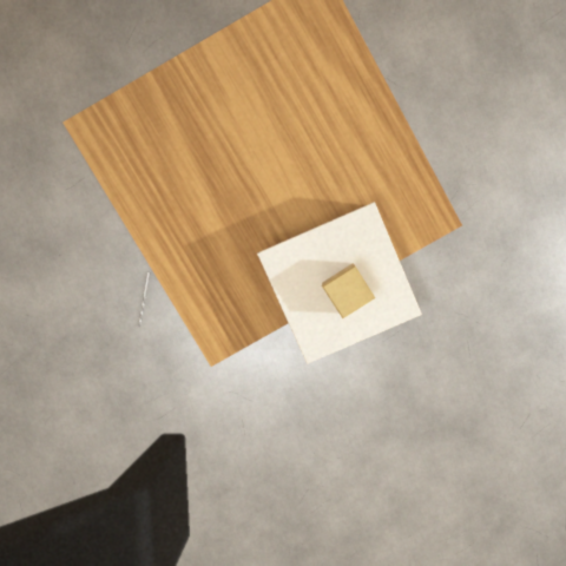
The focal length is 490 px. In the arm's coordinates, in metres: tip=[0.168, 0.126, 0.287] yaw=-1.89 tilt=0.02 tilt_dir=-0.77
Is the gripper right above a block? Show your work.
Block: pixel (348, 290)
Going straight down, the gripper lands at: (338, 300)
Error right in the picture ≈ 0.007 m
Error up in the picture ≈ 0.008 m
Picture right, in the arm's axes = (cos(yaw), sin(yaw)) = (cos(-1.89), sin(-1.89)) = (-0.314, -0.949)
Picture up, in the arm's axes = (-sin(yaw), cos(yaw)) = (0.949, -0.314)
Move = error right × picture right + error up × picture up = 0.007 × (-0.314, -0.949) + 0.008 × (0.949, -0.314) = (0.005, -0.009) m
Goal = tip + move = (0.168, 0.126) + (0.005, -0.009) = (0.173, 0.117) m
Distance to move = √(0.005² + (-0.009)²) = 0.010 m
Lined up (within 0.02 m)? 0.010 < 0.02, so yes
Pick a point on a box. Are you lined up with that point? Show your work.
Box: pixel (327, 258)
Going straight down, the gripper lands at: (338, 300)
Error right in the picture ≈ -0.009 m
Error up in the picture ≈ 0.032 m
Picture right, in the arm's axes = (cos(yaw), sin(yaw)) = (cos(-1.89), sin(-1.89)) = (-0.314, -0.949)
Picture up, in the arm's axes = (-sin(yaw), cos(yaw)) = (0.949, -0.314)
Move = error right × picture right + error up × picture up = -0.009 × (-0.314, -0.949) + 0.032 × (0.949, -0.314) = (0.033, -0.002) m
Goal = tip + move = (0.168, 0.126) + (0.033, -0.002) = (0.201, 0.124) m
Distance to move = √(0.033² + (-0.002)²) = 0.033 m
Lined up (within 0.02 m)? 0.033 ≥ 0.02, so no
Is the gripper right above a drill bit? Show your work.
Drill bit: pixel (144, 296)
Going straight down, the gripper lands at: (338, 300)
Error right in the picture ≈ -0.185 m
Error up in the picture ≈ -0.006 m
Picture right, in the arm's axes = (cos(yaw), sin(yaw)) = (cos(-1.89), sin(-1.89)) = (-0.314, -0.949)
Picture up, in the arm's axes = (-sin(yaw), cos(yaw)) = (0.949, -0.314)
Move = error right × picture right + error up × picture up = -0.185 × (-0.314, -0.949) + (-0.006) × (0.949, -0.314) = (0.052, 0.177) m
Goal = tip + move = (0.168, 0.126) + (0.052, 0.177) = (0.220, 0.303) m
Distance to move = √(0.052² + 0.177²) = 0.184 m
Lined up (within 0.02 m)? 0.184 ≥ 0.02, so no
